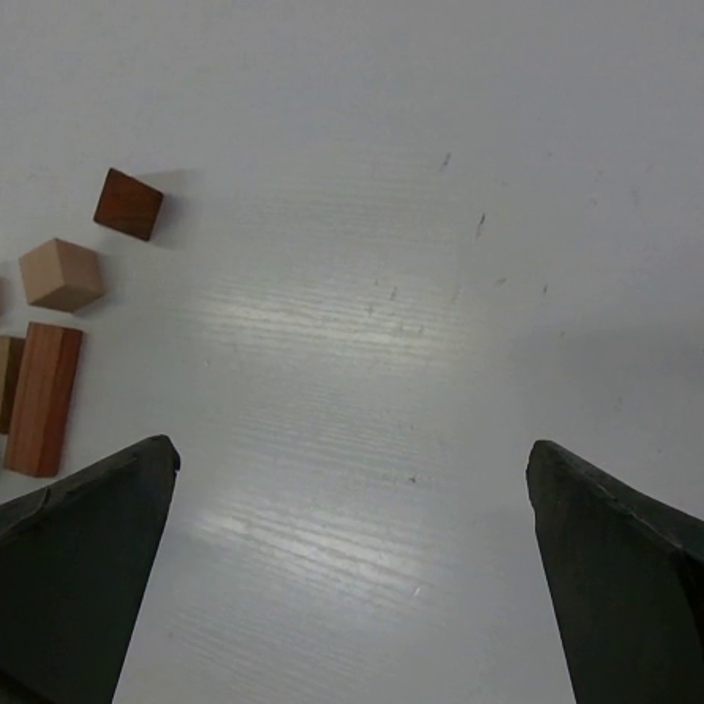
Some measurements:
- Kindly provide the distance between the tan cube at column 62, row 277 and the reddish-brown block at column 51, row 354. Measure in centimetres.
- 4.9 cm.
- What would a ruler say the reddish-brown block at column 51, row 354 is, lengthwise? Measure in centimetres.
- 8.6 cm.
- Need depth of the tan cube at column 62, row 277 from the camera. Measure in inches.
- 13.4 in.
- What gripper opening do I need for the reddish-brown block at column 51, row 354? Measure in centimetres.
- 3.1 cm.
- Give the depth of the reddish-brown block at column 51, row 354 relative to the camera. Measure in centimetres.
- 35.9 cm.
